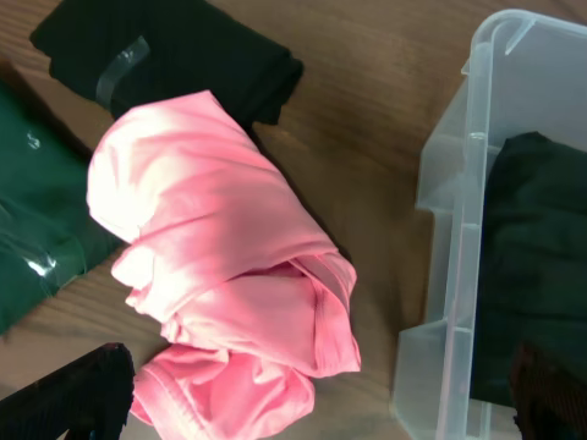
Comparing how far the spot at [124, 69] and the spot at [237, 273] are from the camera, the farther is the spot at [124, 69].
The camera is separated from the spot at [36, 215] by 11 in.
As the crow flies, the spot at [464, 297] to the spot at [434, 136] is 7 in.
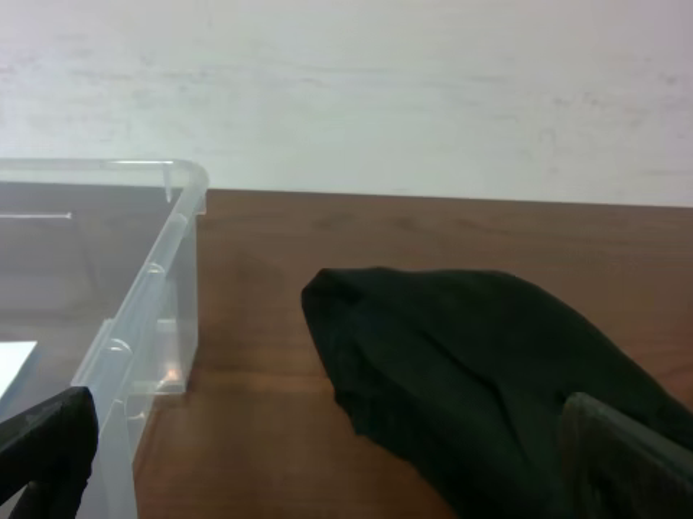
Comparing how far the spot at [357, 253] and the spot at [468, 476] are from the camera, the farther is the spot at [357, 253].
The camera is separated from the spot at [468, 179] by 24 in.
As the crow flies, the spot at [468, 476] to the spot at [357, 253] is 11 in.
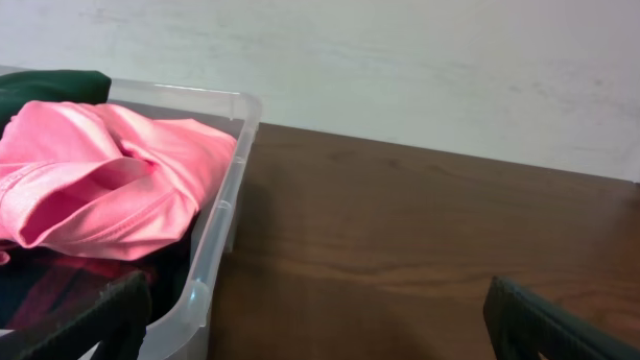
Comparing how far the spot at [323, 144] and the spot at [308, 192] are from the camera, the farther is the spot at [323, 144].
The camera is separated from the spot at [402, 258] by 14 in.
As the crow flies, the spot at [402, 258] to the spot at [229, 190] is 9 in.
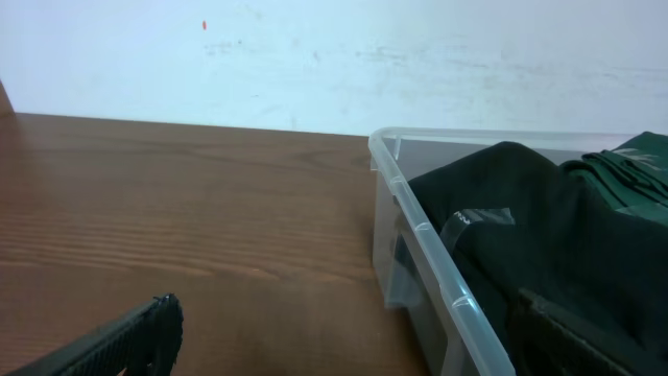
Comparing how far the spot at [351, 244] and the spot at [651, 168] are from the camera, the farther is the spot at [351, 244].
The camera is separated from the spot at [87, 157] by 19 in.
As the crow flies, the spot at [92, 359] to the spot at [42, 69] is 27 in.
